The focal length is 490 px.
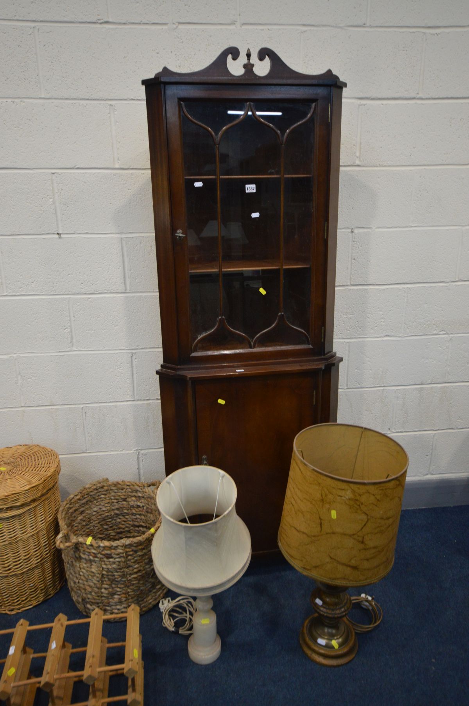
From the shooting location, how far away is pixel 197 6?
169 centimetres

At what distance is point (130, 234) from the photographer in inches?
73.2

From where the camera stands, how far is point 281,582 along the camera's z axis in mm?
1917

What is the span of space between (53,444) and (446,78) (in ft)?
6.92

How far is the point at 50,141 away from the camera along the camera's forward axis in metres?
1.75

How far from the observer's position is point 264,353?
1.68 m

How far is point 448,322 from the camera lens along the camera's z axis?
211 centimetres

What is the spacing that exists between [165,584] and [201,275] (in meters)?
0.93

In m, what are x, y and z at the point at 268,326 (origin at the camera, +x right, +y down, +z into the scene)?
(0.12, -0.09, 1.69)

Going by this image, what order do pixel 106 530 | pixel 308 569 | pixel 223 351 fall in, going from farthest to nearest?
1. pixel 106 530
2. pixel 223 351
3. pixel 308 569

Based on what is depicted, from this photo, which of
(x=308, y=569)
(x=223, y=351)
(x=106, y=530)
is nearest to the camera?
(x=308, y=569)

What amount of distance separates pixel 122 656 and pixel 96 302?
124 centimetres

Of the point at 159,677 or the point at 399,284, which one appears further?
the point at 399,284

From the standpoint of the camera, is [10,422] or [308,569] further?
[10,422]

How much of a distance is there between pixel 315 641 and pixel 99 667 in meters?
0.68

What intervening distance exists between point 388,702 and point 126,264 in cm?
168

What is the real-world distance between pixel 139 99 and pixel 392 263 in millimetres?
1150

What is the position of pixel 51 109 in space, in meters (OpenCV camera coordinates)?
(-0.64, -0.85, 1.73)

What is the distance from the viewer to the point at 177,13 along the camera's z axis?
1.69 metres

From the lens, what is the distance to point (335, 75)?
148 cm

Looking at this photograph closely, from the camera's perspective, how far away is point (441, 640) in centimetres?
166

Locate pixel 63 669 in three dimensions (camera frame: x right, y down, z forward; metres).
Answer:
(-0.51, 0.94, 1.47)

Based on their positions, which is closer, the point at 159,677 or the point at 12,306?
the point at 159,677
